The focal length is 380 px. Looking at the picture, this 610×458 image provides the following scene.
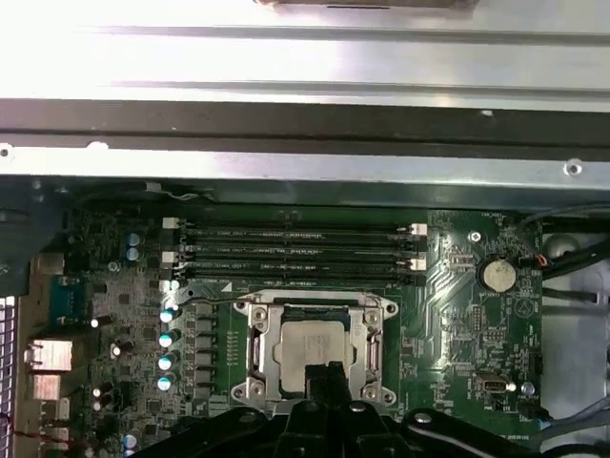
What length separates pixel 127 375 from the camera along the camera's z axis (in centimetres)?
23.8

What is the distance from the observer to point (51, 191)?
0.185 meters

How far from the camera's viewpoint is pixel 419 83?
0.266m

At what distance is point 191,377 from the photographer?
23.6 cm

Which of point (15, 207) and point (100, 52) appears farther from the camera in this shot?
point (100, 52)

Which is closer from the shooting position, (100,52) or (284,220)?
(284,220)

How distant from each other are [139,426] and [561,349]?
0.918 feet

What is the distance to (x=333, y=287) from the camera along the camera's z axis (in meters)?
0.237

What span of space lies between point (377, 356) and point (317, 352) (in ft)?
0.121

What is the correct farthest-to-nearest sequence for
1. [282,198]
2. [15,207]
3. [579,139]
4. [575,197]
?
[282,198] > [575,197] > [15,207] > [579,139]

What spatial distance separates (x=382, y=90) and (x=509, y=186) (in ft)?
0.652

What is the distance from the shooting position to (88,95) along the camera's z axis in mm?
268

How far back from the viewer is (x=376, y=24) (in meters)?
0.264

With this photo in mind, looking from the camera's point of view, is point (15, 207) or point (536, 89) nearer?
point (15, 207)

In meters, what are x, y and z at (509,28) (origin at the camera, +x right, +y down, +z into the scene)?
(0.147, -0.145, 0.266)

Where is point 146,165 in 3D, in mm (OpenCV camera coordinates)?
(-38, -16, 91)

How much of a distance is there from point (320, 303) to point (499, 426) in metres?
0.137

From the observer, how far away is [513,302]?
23.7 centimetres

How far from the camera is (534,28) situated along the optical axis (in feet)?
0.872

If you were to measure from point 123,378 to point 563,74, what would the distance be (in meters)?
0.364

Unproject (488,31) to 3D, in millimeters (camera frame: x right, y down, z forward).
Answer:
(132, -143, 265)

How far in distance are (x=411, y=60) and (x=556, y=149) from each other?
204 millimetres

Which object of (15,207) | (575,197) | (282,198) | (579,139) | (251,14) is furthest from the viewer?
(251,14)
